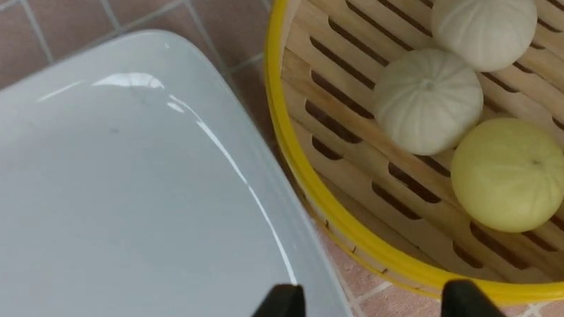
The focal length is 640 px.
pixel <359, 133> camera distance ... 0.329 m
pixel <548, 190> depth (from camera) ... 0.277 m
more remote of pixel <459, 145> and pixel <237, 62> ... pixel <237, 62>
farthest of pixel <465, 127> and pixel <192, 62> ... pixel <192, 62>
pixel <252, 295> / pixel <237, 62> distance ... 0.132 m
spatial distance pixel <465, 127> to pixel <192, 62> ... 0.148 m
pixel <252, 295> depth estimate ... 0.332 m
